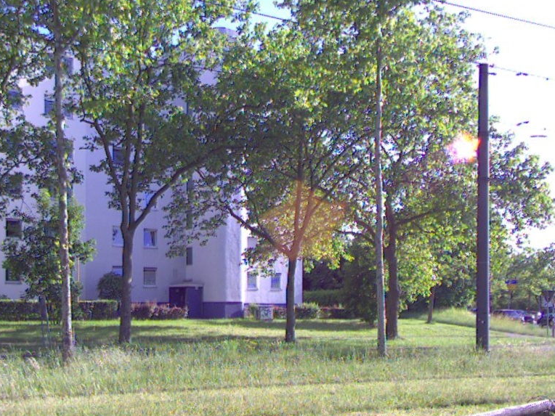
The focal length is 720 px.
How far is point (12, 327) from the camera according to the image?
1165 inches

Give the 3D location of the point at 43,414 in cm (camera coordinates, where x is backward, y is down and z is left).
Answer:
(-775, 227, 267)

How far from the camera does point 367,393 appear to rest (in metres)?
10.6

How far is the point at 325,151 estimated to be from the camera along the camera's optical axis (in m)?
31.8

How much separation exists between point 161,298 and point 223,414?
44.9 metres

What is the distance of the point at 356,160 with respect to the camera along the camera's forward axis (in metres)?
34.2

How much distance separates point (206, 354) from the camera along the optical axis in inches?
636

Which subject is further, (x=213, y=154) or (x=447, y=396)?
(x=213, y=154)

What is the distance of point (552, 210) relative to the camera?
113 feet

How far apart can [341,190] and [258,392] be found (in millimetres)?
24527

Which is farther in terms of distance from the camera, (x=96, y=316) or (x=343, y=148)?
(x=96, y=316)

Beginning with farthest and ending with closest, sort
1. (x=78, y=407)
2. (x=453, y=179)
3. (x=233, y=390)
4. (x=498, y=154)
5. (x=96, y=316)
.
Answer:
(x=96, y=316), (x=498, y=154), (x=453, y=179), (x=233, y=390), (x=78, y=407)

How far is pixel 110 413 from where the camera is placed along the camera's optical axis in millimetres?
8081

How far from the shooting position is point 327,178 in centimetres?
3499

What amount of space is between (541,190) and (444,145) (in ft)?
31.9

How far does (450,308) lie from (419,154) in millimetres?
34101

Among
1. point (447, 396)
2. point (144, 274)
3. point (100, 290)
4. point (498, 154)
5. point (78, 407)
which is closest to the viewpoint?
point (78, 407)

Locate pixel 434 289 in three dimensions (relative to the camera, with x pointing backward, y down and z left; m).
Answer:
(-68.85, 7.42, -14.37)

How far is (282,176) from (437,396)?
87.6ft

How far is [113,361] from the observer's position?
12259mm

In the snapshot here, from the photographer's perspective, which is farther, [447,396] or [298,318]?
[298,318]

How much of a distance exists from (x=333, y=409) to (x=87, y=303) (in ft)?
119

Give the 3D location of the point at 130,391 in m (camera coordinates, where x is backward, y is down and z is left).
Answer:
(-10.44, 2.66, 2.21)
